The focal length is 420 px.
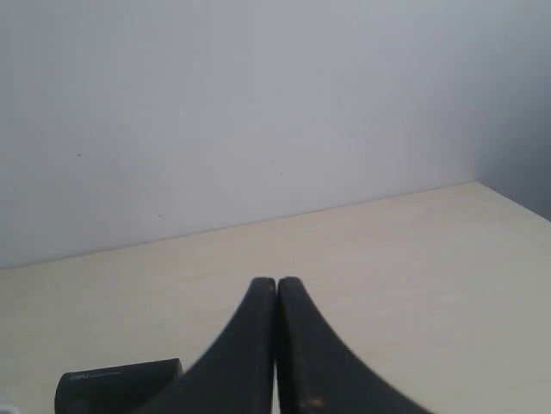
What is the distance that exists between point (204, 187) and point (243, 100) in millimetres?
152

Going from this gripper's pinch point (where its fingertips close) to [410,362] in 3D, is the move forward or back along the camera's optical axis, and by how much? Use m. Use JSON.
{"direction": "forward", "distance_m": 0.272}

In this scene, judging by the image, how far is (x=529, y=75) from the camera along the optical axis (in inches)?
26.24

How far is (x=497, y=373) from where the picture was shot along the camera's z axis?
1.214ft

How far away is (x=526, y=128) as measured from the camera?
0.706 metres

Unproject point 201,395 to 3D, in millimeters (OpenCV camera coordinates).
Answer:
(-11, 31, 64)

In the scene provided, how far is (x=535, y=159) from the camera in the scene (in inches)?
28.93

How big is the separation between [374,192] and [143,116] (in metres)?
0.391

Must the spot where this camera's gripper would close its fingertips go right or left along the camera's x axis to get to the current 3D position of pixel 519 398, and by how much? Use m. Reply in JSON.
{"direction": "right", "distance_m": 0.196}

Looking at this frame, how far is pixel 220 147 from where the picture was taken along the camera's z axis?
0.650 metres

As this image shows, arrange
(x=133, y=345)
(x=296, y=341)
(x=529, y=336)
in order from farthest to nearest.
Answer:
(x=133, y=345), (x=529, y=336), (x=296, y=341)

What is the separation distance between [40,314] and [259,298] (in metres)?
0.554

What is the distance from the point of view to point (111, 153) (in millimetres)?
631

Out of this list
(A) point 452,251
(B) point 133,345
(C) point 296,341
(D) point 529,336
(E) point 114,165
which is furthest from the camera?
(E) point 114,165

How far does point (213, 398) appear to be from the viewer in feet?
0.209

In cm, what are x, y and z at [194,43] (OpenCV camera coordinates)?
(-11.0, -20.0, 58.3)

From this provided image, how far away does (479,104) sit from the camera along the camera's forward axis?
676mm

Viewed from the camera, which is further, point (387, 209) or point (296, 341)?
point (387, 209)

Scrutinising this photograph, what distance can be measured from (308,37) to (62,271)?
1.648ft

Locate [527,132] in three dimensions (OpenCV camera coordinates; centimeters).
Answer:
(41.9, -9.5, 70.9)

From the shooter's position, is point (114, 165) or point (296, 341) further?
point (114, 165)

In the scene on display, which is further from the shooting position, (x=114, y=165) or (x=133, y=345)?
(x=114, y=165)

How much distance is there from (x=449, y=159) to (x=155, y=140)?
0.477 m

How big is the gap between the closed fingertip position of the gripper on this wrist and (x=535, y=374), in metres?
0.351

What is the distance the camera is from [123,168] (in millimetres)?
643

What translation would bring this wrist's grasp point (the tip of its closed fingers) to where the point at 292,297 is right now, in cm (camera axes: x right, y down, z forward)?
(0.3, -0.8, -1.8)

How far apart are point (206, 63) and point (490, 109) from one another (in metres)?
0.451
